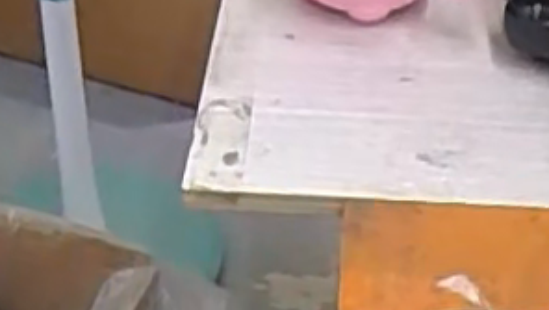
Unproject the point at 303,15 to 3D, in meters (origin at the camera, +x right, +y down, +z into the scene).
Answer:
(0.014, -0.068, 0.558)

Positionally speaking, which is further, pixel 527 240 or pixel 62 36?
pixel 62 36

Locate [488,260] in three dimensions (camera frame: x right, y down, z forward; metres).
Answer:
(0.080, 0.040, 0.424)

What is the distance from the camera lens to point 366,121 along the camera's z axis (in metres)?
0.486

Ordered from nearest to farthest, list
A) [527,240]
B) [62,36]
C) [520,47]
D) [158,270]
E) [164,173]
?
[527,240], [520,47], [158,270], [62,36], [164,173]

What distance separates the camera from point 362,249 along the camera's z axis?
427 millimetres

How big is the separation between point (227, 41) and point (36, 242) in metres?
0.336

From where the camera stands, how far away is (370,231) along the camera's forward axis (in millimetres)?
436

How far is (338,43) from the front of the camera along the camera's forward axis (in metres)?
0.536

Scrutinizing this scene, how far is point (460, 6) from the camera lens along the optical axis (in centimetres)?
53.8

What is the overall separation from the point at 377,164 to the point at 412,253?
0.052 m

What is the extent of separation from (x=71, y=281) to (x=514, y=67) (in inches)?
16.74

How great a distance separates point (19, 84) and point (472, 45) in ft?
4.333

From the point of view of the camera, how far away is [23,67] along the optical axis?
5.819 ft

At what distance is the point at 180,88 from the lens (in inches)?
65.89

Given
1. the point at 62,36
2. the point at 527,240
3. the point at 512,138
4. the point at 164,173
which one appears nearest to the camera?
the point at 527,240

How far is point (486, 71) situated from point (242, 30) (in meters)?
0.120

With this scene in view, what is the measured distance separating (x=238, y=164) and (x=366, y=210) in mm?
56

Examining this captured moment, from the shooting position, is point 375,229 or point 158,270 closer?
point 375,229

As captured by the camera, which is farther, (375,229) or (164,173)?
(164,173)

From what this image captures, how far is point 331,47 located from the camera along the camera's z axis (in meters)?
0.534

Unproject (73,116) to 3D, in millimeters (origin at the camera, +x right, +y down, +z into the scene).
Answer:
(-235, -47, 1379)

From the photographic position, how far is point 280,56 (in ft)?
1.738
